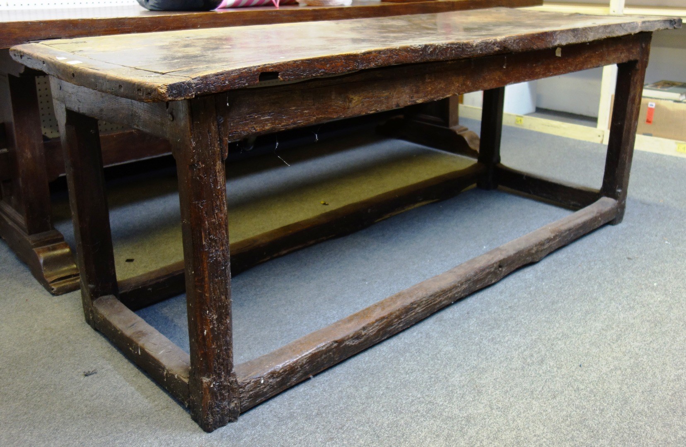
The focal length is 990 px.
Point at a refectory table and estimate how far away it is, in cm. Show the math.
Pixel: (304, 94)
Opposite edges: (78, 224), (678, 22)
Size in the image = √((678 − 78)² + (224 − 22)²) = 633 px
Actual size ≈ 190.0 cm
Depth = focal length × actual size / size in the image = 990 × 190.0 / 633 = 297.2 cm
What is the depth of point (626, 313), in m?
3.341
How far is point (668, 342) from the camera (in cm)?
316.1
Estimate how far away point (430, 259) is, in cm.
379.0
